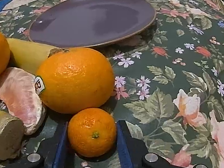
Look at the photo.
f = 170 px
the small mandarin near [91, 132] grip opening - 3.2 cm
range to the purple plate near [51, 26] - 26.4 cm
spatial distance the purple plate near [51, 26] to the floral cloth near [191, 73] - 21.8 cm
